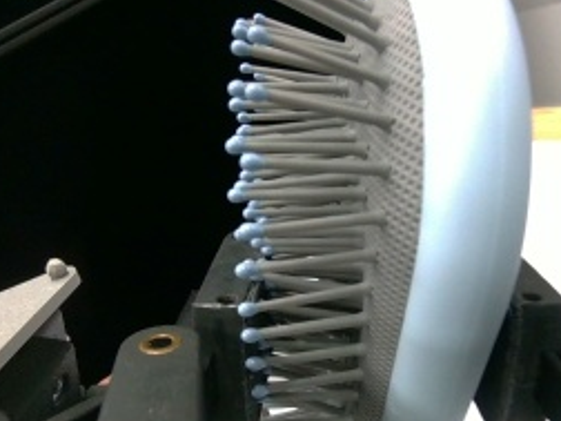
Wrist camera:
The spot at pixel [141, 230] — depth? It's roughly 124.7 centimeters from the lens.
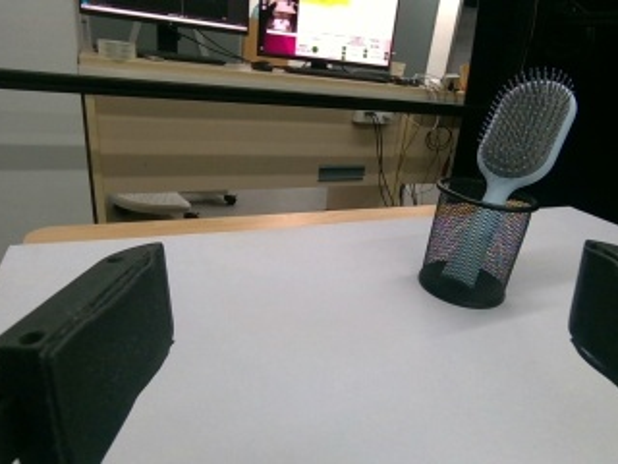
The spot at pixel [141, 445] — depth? It's roughly 21.5 centimeters from the lens.
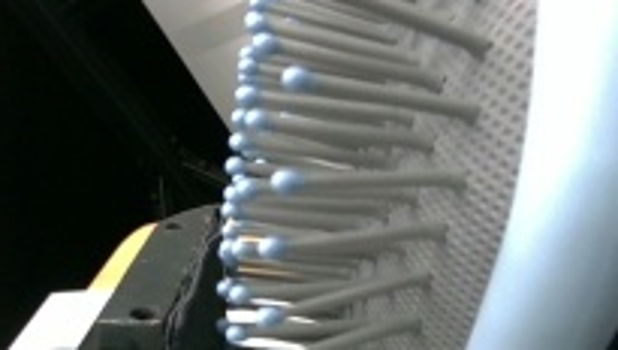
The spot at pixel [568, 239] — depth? It's roughly 5.5 centimeters from the lens.
